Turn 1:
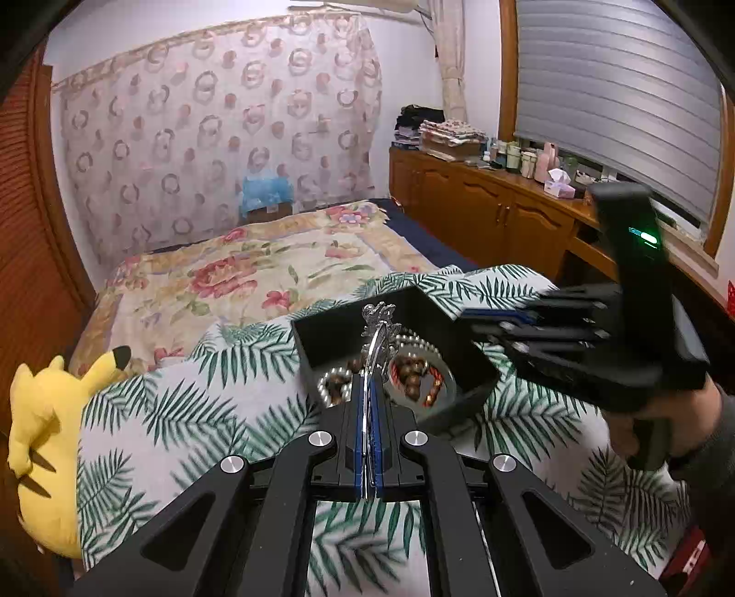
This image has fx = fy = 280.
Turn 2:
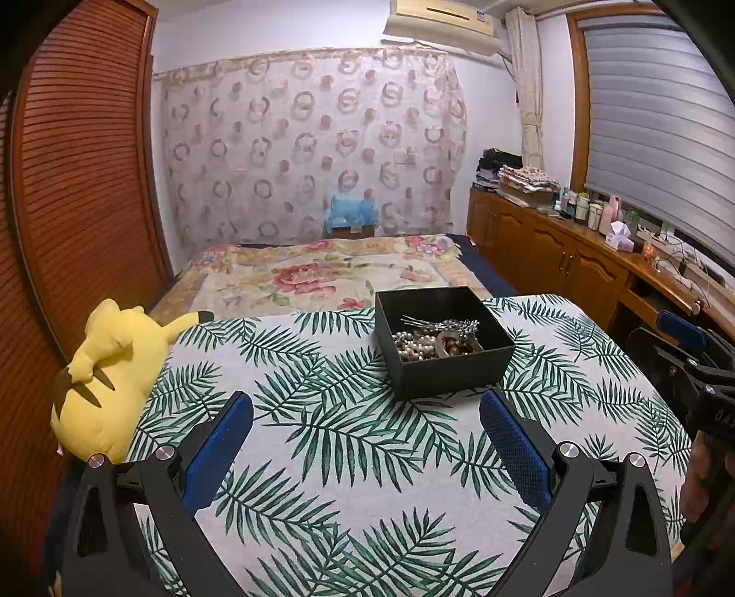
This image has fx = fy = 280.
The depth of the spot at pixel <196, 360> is 12.6 in.
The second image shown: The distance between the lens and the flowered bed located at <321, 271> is 47.4 in.
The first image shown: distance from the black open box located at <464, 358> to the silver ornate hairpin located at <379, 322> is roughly 4.6 in
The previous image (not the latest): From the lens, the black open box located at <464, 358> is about 9.2 in away.
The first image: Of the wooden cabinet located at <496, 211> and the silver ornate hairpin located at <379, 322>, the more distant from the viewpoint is the wooden cabinet.
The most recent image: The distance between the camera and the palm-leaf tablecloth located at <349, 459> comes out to 8.9 in.
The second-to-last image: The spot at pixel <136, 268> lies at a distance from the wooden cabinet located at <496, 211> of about 70.0 in.
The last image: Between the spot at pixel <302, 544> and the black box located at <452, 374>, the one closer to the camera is the spot at pixel <302, 544>.
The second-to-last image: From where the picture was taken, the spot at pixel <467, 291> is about 14.5 in away.
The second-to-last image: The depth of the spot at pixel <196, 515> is 1.9 in.
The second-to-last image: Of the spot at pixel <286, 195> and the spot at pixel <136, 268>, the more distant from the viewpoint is the spot at pixel <286, 195>.
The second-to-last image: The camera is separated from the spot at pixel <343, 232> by 46.7 in.
